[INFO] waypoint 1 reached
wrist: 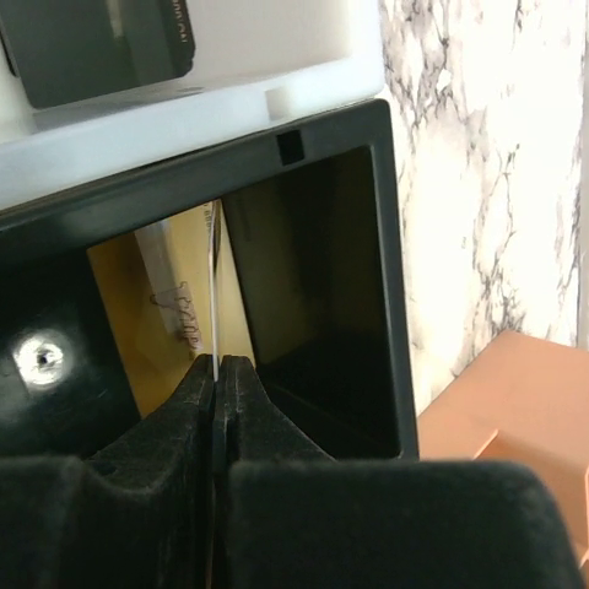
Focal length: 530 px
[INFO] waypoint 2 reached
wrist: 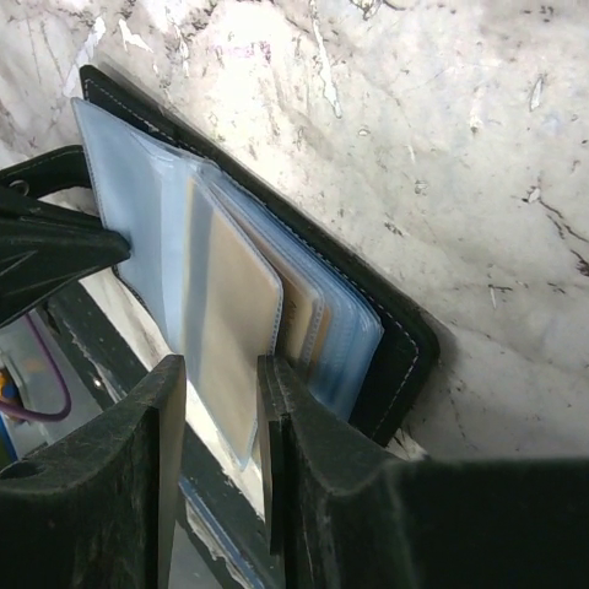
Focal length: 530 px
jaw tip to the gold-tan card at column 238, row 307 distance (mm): 18
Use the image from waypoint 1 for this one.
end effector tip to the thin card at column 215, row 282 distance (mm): 62
